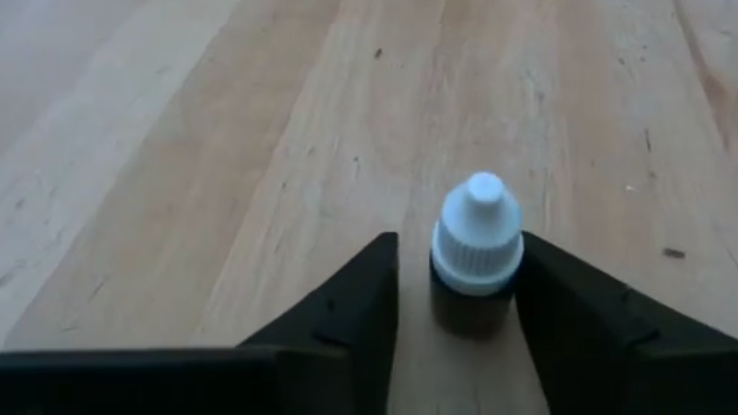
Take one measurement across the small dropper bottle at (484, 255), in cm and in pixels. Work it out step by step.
True size ≈ 1.7 cm
Opposite edges: (432, 244), (518, 263)
Apparent size = √((518 − 432)² + (263 − 244)²) = 88 px
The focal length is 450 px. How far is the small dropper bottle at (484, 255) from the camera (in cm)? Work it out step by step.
Distance from the camera = focal length × true size ÷ apparent size = 450 × 1.7 ÷ 88 = 8.7 cm
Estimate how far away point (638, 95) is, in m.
0.156
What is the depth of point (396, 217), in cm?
13.1
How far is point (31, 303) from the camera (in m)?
0.120
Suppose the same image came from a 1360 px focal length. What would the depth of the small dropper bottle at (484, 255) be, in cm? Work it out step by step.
Distance from the camera = focal length × true size ÷ apparent size = 1360 × 1.7 ÷ 88 = 26.3 cm
